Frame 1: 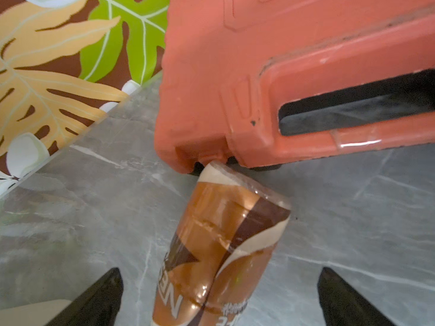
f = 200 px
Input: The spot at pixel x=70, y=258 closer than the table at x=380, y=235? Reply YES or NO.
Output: NO
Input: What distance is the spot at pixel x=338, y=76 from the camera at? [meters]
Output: 0.118 m
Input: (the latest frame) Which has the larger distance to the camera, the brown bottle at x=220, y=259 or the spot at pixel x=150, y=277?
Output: the spot at pixel x=150, y=277
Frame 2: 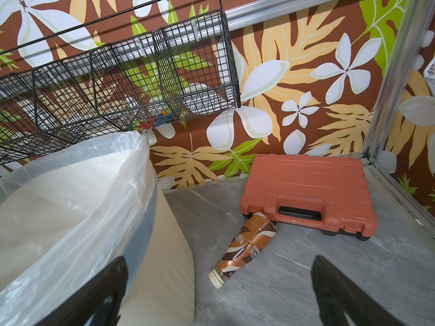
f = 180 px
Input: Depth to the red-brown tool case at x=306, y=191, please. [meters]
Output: 0.416 m
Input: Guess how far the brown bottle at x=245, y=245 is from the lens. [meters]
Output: 0.367 m
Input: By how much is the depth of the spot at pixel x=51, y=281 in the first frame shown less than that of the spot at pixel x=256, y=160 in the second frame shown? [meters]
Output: 0.308 m
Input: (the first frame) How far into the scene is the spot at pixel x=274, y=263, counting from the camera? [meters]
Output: 0.142 m
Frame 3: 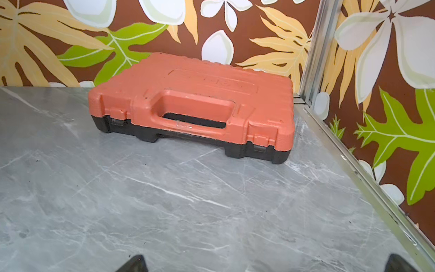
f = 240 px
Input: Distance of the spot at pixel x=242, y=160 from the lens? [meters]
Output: 0.318 m
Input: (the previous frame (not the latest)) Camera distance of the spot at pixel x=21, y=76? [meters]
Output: 0.384 m
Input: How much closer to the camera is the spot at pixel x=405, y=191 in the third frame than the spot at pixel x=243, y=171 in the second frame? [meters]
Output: 0.303 m
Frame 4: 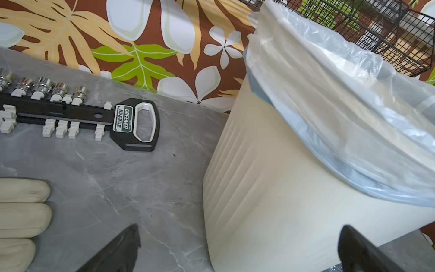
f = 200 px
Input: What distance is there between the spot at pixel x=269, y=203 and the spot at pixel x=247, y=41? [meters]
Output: 0.405 m
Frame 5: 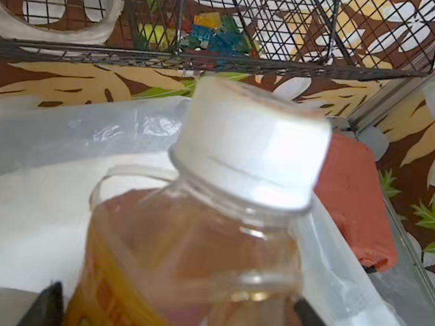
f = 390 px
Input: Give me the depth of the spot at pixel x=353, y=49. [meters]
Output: 0.614 m
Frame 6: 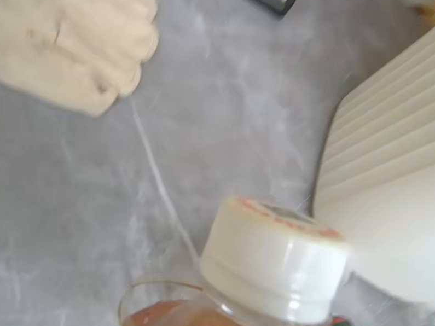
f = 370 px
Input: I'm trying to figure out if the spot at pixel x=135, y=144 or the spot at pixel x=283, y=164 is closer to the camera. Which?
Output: the spot at pixel x=135, y=144
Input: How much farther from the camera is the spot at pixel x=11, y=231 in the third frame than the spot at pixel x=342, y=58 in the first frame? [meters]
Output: 0.129 m
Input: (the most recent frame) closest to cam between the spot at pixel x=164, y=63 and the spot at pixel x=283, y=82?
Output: the spot at pixel x=164, y=63
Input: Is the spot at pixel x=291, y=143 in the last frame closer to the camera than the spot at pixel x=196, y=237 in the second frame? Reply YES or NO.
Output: YES
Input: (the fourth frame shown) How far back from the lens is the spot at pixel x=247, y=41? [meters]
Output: 0.479 m
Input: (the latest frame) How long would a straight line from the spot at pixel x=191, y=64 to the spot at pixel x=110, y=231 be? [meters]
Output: 0.172 m
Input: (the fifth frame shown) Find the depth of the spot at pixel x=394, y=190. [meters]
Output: 0.811 m
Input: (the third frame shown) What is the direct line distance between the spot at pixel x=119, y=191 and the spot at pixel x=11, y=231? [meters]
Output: 0.081 m
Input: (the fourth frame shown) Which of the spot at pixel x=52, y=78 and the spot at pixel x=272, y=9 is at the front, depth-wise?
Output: the spot at pixel x=272, y=9
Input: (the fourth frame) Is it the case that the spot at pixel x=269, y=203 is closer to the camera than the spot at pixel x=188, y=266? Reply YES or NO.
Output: YES
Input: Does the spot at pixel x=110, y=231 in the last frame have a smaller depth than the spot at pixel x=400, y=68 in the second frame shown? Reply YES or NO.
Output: YES
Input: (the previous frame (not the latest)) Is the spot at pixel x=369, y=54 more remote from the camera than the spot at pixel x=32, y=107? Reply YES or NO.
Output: YES
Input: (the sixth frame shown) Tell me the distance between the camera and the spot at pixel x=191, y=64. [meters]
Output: 0.367 m
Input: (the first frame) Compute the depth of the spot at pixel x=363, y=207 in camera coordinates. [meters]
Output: 0.130 m
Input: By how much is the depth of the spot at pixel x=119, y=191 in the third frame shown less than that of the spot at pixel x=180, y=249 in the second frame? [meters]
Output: 0.062 m
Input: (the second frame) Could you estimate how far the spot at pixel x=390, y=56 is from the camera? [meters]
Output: 0.409 m
